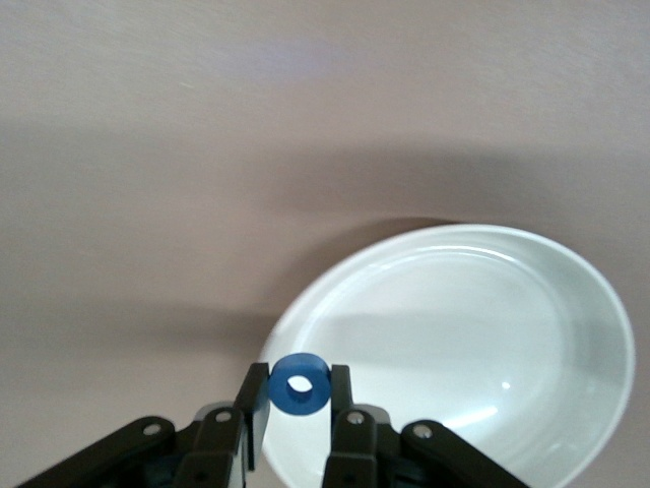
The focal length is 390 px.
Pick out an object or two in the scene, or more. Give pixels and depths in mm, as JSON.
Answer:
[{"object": "beige plate", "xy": [488, 336], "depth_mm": 216}]

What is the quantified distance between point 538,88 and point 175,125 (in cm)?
16.8

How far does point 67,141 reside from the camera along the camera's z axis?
0.582ft

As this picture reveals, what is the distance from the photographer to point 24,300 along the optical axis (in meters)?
0.201

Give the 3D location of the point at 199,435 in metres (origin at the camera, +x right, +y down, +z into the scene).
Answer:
(-0.036, 0.053, 0.109)

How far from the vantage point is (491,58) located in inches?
6.90

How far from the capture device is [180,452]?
10.8 centimetres

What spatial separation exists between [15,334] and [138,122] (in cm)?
13.5

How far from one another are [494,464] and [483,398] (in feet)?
0.484

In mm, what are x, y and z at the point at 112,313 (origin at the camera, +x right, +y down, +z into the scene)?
(-114, 36, 206)

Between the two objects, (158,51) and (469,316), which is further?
(469,316)

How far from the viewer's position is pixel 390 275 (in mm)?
199

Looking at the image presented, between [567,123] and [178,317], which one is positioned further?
[178,317]

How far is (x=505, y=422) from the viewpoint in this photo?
0.776ft

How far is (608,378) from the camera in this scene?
8.39 inches

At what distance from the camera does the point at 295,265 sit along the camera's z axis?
0.663ft

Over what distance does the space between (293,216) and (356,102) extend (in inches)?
2.40

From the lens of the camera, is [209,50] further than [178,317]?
No
